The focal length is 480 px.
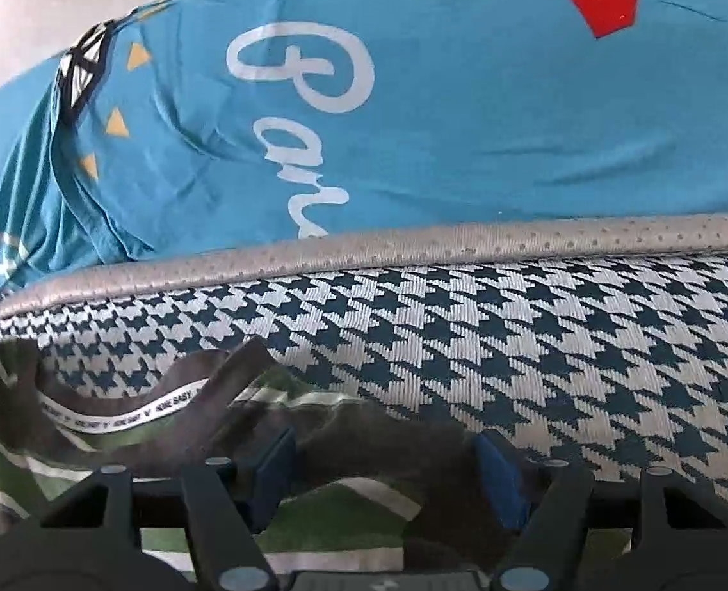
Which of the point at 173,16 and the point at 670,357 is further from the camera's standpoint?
the point at 173,16

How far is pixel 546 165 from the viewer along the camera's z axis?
238 mm

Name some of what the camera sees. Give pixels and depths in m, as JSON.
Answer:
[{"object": "houndstooth bed cover", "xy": [636, 370], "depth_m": 0.167}]

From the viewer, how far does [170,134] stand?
26.1cm

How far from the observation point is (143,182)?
27.6 centimetres

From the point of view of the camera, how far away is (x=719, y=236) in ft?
0.693

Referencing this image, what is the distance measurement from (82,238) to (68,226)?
0.047ft

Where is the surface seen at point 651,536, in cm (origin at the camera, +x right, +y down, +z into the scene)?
(4.4, 3.6, 5.6)

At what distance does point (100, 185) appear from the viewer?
0.920ft

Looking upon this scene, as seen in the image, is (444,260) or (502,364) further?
(444,260)

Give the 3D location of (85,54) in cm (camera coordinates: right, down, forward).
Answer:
(-19.0, -16.7, 25.5)

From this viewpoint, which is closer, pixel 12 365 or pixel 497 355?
pixel 497 355

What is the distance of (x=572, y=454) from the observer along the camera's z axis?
0.484 ft

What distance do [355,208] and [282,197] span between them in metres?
0.044

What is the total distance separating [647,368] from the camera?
0.546ft

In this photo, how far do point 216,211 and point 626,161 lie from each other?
0.785 ft

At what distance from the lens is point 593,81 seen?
217mm

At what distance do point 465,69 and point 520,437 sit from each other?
0.183 meters
